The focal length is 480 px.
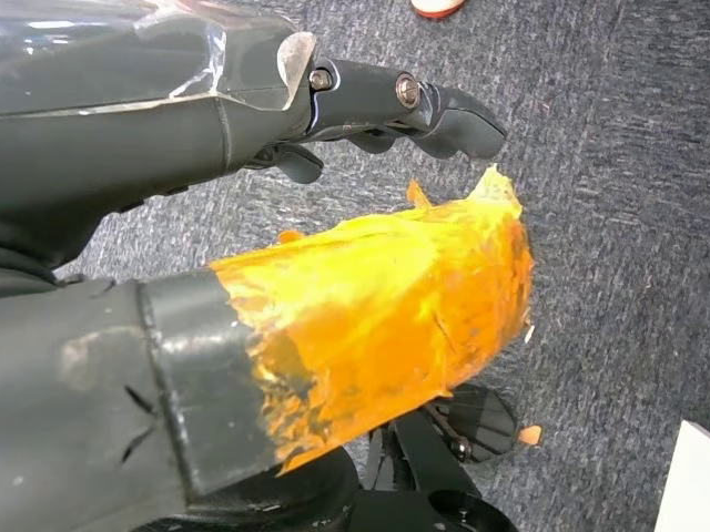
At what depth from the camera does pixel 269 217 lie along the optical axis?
728 mm

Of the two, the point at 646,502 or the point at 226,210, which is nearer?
the point at 646,502

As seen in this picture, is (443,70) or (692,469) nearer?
(692,469)

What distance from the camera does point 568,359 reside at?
554mm

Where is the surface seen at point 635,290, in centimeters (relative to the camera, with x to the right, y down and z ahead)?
(32.4, 2.9, 53.3)

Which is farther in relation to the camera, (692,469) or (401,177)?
(401,177)

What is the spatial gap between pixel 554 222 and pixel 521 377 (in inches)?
7.64

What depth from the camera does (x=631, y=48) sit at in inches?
21.93

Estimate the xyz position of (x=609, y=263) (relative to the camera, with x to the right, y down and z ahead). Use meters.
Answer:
(0.300, -0.003, 0.546)

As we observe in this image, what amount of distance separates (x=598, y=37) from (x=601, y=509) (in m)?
0.56

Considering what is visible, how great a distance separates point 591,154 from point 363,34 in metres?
0.36

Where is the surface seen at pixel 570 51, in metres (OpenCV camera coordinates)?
(0.270, -0.269, 0.583)

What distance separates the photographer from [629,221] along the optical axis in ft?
1.78

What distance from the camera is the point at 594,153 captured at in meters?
0.56

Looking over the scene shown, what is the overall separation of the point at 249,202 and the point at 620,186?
1.689ft

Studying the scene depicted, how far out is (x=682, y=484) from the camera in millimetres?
465

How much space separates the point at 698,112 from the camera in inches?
20.69

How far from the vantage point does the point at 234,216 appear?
0.75 meters

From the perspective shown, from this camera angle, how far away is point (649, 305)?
20.70 inches

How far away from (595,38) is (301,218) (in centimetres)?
45.2

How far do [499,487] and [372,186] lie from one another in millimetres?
423
